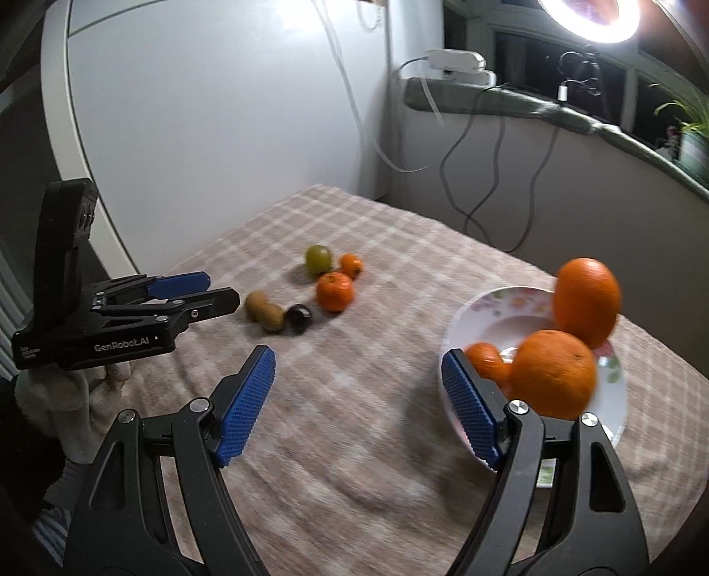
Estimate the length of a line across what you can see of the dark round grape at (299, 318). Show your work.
Real span ≈ 2.5 cm
Edges: (289, 308), (308, 327)
Span in pixels = sqrt((308 - 289)^2 + (327 - 308)^2) = 27 px
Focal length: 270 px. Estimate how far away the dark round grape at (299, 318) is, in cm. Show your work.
Distance from the camera = focal length * real span / span in pixels = 270 * 2.5 / 27 = 25.0 cm
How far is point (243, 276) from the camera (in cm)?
30.8
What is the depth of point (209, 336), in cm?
24.2
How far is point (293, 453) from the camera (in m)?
0.160
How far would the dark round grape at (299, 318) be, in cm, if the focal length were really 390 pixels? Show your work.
Distance from the camera = focal length * real span / span in pixels = 390 * 2.5 / 27 = 36.1 cm
